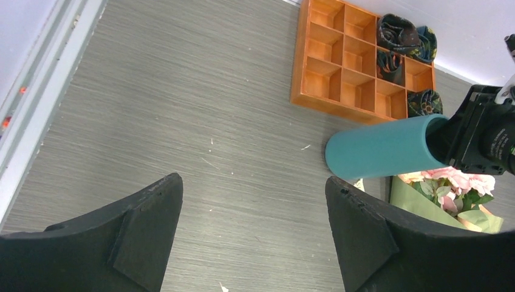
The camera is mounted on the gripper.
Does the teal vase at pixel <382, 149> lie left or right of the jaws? Right.
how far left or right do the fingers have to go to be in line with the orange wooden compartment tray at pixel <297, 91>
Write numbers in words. Right: eighty-one millimetres.
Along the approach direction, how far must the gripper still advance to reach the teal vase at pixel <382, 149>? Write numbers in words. One hundred seventy-two millimetres.
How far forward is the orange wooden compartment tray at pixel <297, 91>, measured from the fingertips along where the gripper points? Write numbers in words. Three hundred twenty-nine millimetres.
